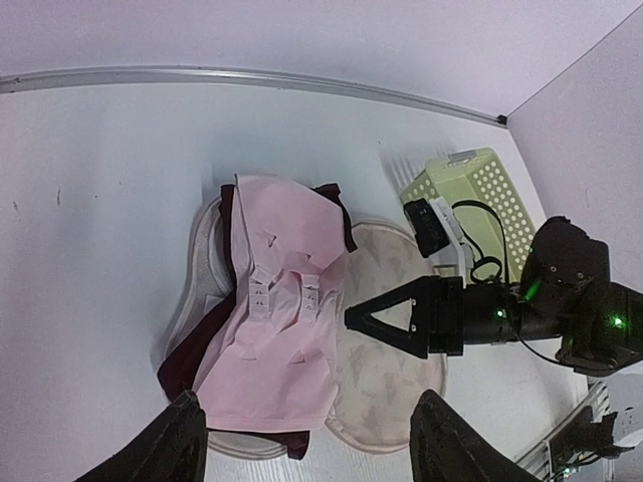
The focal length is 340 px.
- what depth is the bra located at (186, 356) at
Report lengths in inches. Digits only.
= 11.7
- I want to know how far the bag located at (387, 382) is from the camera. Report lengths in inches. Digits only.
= 16.0
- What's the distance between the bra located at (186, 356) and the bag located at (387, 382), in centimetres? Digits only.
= 25.2
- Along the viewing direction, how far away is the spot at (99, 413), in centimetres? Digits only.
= 27.5
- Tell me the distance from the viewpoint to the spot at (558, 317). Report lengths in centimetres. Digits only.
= 22.0
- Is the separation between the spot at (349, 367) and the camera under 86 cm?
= yes
